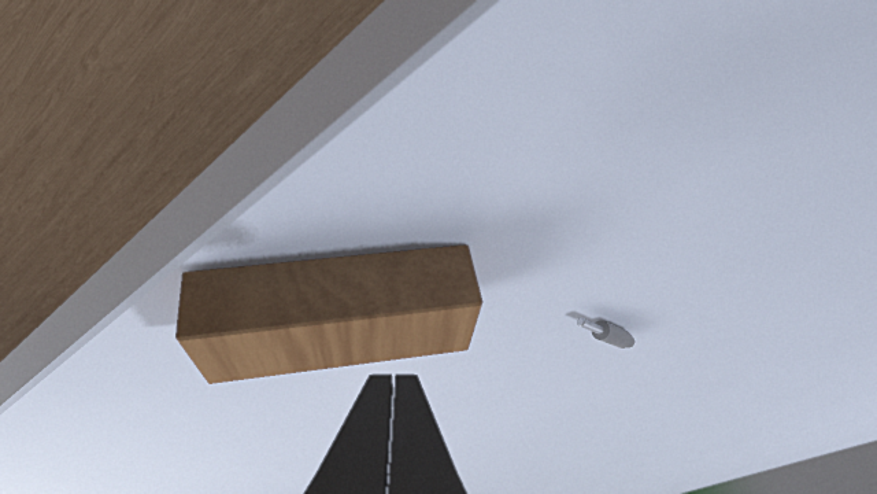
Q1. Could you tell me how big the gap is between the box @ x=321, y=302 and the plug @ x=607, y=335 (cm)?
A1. 6cm

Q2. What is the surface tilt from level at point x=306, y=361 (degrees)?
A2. 0°

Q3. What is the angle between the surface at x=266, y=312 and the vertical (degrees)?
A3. 0°

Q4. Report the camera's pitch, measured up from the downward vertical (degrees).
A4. 56°

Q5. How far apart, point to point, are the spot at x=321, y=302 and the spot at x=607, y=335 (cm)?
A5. 14cm

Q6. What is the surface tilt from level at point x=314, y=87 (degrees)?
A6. 90°

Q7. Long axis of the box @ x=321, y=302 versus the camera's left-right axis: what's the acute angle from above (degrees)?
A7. 5°

